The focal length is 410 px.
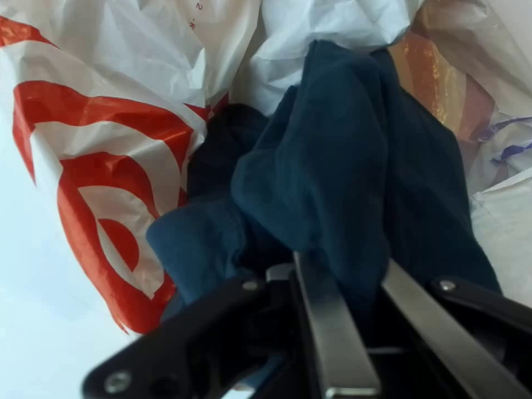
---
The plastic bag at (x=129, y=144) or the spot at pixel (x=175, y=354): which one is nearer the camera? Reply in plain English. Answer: The spot at pixel (x=175, y=354), by the look of it.
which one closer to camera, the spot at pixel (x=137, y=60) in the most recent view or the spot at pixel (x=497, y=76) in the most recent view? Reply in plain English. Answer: I'd say the spot at pixel (x=137, y=60) in the most recent view.
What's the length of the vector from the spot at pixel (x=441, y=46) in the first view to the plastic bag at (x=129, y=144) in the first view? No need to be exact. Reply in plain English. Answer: Just about 24 cm.
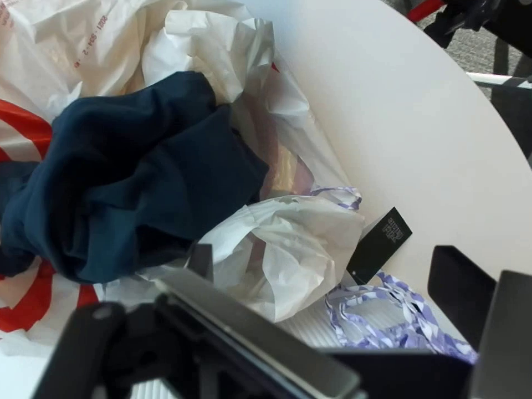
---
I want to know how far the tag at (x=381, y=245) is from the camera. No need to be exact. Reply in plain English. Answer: Maybe 47 cm.
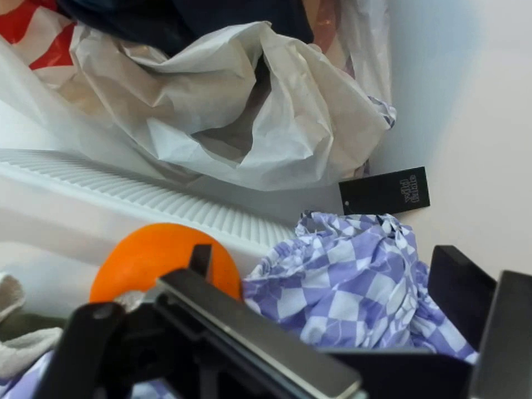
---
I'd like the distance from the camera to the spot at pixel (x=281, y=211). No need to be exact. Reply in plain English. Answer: It's roughly 40 cm from the lens.
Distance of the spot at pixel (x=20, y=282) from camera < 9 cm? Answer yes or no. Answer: No
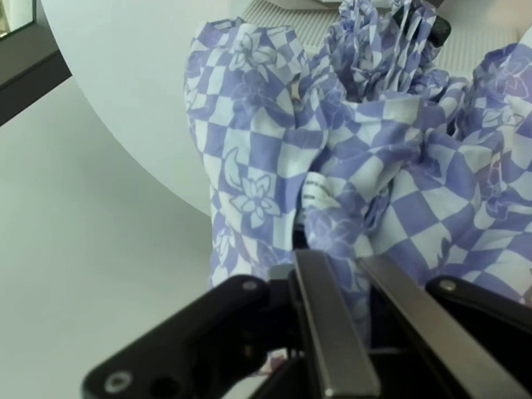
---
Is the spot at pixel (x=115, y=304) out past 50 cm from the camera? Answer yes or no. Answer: Yes
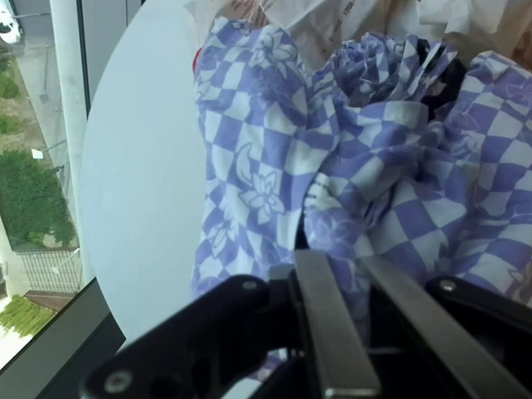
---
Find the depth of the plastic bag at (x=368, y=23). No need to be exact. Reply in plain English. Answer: 35 cm.
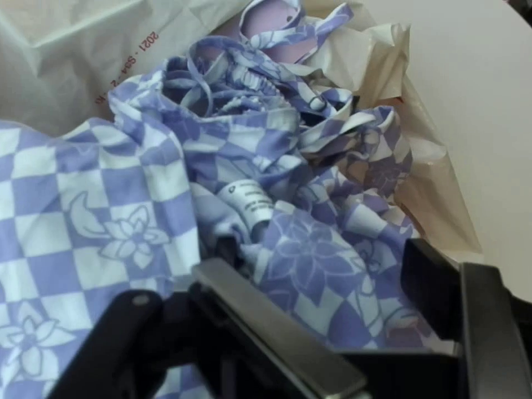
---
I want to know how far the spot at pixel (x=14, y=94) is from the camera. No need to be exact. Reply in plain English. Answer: About 19 cm.
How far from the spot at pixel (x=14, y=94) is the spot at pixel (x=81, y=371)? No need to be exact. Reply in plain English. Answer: Just about 17 cm.
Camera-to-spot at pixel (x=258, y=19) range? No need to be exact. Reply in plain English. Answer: Its depth is about 21 cm.
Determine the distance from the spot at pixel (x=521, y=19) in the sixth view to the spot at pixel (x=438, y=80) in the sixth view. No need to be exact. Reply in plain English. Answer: About 10 cm, straight-line.
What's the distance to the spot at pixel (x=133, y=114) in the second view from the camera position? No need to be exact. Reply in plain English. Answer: 30 cm or so.
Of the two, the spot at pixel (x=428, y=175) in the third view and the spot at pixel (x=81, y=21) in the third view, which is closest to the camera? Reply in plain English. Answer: The spot at pixel (x=81, y=21) in the third view is closer to the camera.
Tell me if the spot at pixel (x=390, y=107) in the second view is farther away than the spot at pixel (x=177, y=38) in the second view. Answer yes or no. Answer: Yes
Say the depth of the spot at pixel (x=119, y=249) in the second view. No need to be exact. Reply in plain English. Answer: Close to 29 cm.
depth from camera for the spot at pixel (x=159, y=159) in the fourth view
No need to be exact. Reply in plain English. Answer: Looks like 97 cm.
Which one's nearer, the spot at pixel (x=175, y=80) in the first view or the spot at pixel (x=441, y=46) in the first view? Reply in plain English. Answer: The spot at pixel (x=175, y=80) in the first view, by the look of it.
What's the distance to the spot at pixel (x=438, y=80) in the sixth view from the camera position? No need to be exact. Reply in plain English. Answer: The camera is 34 cm from the spot at pixel (x=438, y=80) in the sixth view.
